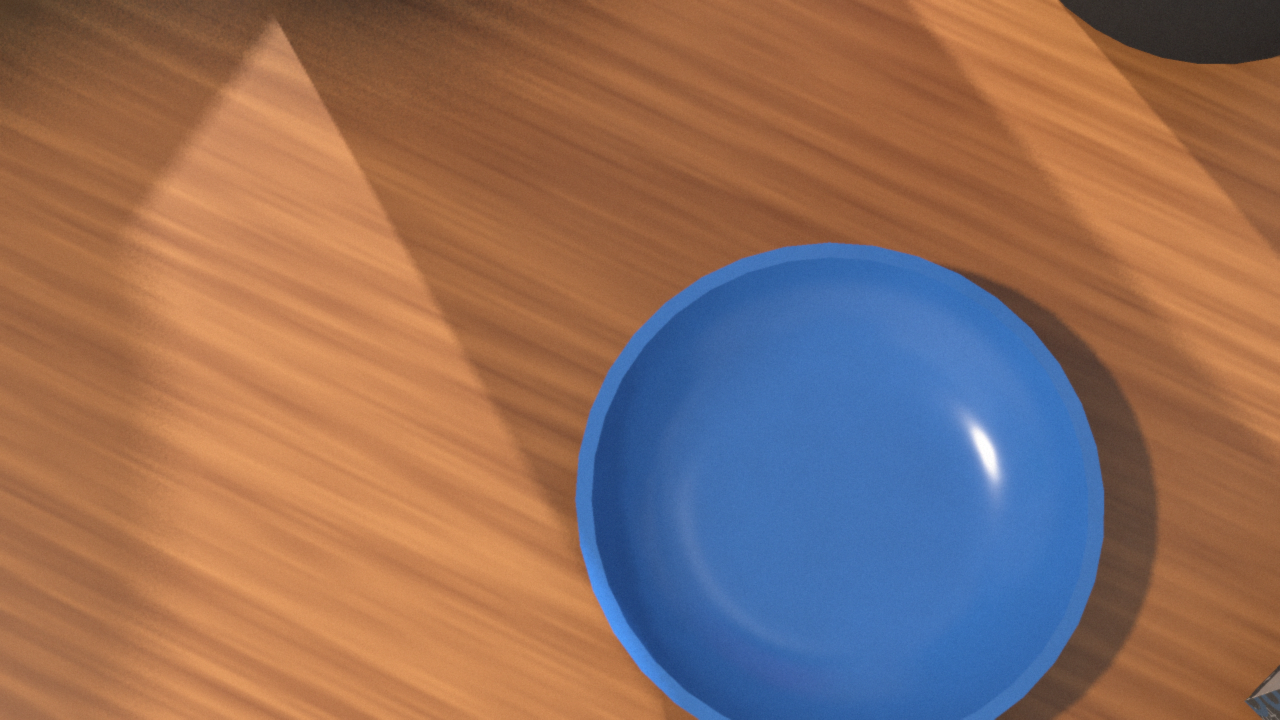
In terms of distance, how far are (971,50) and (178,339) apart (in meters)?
0.173

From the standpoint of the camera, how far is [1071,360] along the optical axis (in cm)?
44.1

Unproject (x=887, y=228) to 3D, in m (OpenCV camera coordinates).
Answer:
(0.050, -0.027, 0.447)

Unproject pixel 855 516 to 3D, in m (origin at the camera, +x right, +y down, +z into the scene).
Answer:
(0.042, 0.031, 0.428)

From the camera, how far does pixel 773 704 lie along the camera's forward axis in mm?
411

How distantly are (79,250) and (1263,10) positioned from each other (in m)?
0.240

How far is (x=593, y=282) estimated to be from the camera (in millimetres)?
443

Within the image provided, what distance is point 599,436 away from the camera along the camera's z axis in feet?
1.358

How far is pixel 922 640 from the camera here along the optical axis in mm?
422

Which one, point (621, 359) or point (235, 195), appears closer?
point (621, 359)

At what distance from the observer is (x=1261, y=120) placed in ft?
1.495

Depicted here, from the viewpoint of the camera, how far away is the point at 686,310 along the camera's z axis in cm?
42.1

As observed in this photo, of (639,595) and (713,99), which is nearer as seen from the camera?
(639,595)

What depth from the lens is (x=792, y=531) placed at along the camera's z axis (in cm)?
42.7

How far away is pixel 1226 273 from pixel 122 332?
223 millimetres

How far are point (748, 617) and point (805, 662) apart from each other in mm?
14

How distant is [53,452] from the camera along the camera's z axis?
43.1 cm

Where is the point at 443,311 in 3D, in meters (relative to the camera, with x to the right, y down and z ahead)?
(-0.039, -0.010, 0.440)

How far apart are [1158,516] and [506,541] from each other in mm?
129

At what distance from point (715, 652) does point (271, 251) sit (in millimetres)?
120
